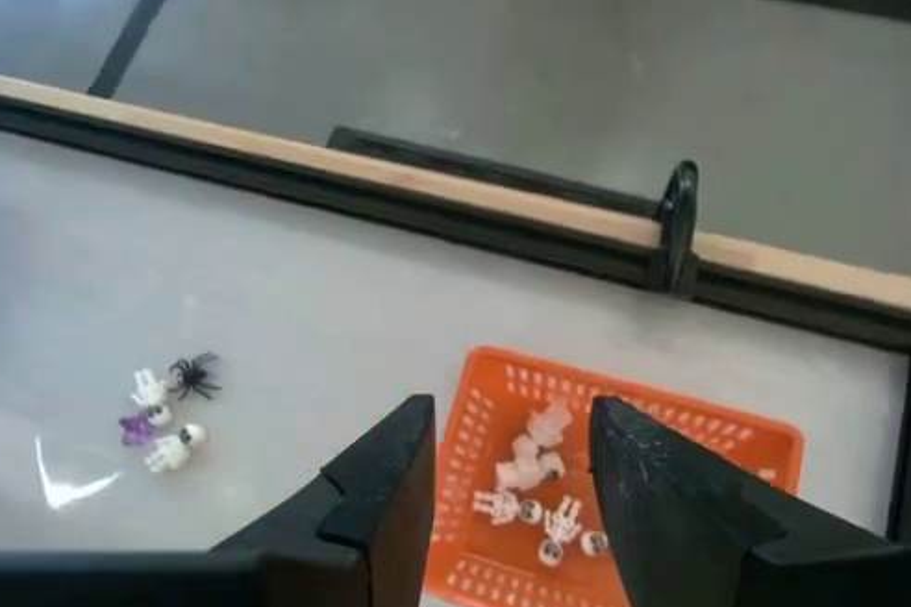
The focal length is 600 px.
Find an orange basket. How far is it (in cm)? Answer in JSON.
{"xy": [561, 600], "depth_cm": 29.0}
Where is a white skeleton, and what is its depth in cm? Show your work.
Location: (167, 458)
Endpoints: (151, 471), (197, 425)
Size in the image = √((197 − 151)² + (471 − 425)²) = 65 px
True size ≈ 3.6 cm
Depth = focal length × true size ÷ size in the image = 600 × 3.6 ÷ 65 = 33.2 cm
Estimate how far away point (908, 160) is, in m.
1.22
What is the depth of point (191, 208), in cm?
39.0
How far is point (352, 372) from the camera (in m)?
0.35
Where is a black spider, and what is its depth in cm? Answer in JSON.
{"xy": [191, 371], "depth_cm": 35.6}
